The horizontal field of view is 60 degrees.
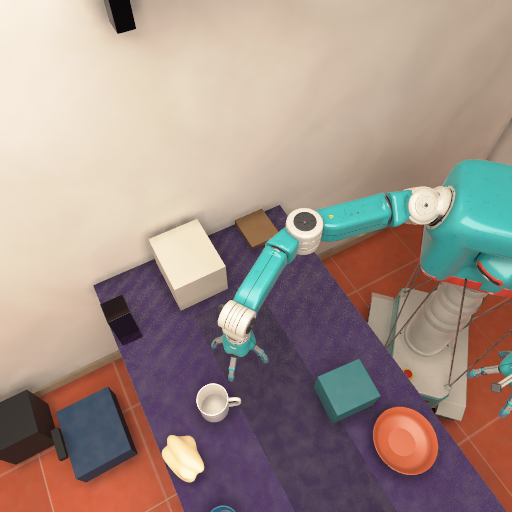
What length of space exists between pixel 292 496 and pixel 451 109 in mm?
1595

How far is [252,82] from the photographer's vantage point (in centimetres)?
122.8

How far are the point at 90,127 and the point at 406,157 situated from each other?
4.614 feet

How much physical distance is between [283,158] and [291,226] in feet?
1.750

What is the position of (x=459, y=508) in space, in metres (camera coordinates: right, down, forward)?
(0.548, 0.679, 1.199)

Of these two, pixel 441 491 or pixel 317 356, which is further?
pixel 317 356

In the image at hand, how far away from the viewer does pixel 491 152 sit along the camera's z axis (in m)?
2.399

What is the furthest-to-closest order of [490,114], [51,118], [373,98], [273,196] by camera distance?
[490,114] > [273,196] > [373,98] > [51,118]

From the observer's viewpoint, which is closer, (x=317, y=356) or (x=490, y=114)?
(x=317, y=356)

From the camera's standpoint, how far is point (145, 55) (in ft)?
3.330

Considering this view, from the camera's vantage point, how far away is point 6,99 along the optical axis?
0.937 metres

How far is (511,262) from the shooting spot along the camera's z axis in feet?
3.750

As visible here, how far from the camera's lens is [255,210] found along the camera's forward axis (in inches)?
67.38

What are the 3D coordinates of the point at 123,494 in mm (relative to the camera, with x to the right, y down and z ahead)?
(-523, 941, 1757)

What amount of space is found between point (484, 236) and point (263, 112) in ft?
2.308

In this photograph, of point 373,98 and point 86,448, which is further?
point 86,448

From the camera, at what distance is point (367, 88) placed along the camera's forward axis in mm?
1491

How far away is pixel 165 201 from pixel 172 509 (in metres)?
1.200

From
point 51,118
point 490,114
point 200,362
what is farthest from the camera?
point 490,114

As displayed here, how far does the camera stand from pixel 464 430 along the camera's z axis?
1.894m

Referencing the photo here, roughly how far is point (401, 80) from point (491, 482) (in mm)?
1599

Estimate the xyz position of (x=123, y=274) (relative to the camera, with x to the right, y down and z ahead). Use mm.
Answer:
(-472, 66, 1587)

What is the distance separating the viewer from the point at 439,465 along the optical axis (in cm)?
125.6
